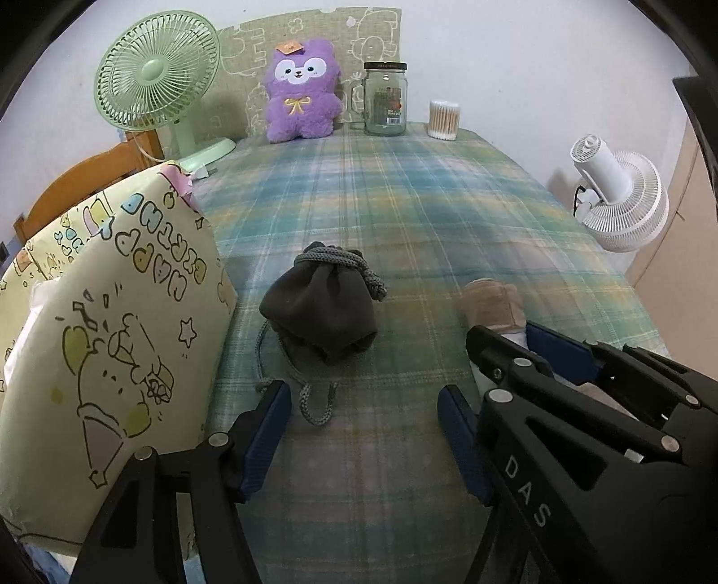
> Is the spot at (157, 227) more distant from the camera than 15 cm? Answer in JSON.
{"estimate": false}
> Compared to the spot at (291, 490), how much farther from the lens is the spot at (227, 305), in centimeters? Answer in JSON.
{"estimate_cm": 4.9}
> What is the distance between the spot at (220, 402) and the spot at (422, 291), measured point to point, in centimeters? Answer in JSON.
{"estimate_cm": 13.1}
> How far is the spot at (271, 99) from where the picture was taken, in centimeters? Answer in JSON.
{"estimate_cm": 36.1}
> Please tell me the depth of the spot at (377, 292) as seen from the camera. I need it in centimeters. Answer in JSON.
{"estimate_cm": 13.9}
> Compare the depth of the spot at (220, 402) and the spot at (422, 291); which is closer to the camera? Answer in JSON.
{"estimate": "spot at (220, 402)"}
